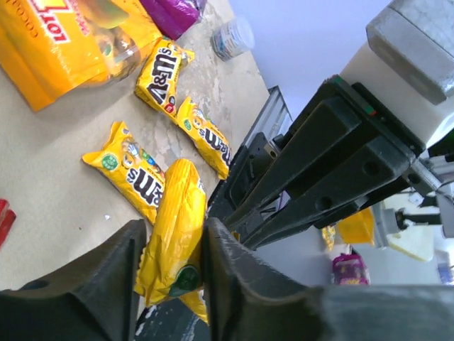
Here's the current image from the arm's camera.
**Looking at this photo, which direction (right or left) should the gripper shift to avoid the orange-yellow bag seen at (65, 44)?
1: left 2: right**
2

**Which sideways direction should the gripper take to stay clear of the small yellow packet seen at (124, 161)?
1: right 2: left**
1

**If the orange-yellow bag seen at (65, 44) is your reference, is the small yellow packet up or down in this image?
1: down 2: up**
1

